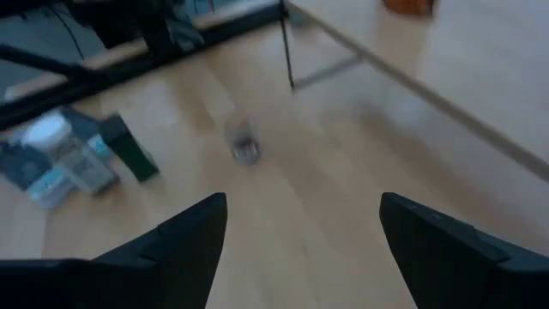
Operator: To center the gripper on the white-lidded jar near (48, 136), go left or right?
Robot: left
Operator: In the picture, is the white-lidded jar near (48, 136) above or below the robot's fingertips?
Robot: above
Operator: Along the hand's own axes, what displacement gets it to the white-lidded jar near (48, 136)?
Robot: left 10.5 in, down 1.3 in, forward 7.8 in
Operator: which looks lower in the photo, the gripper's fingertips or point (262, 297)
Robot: point (262, 297)
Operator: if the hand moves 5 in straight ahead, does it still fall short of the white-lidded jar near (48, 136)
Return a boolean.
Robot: true
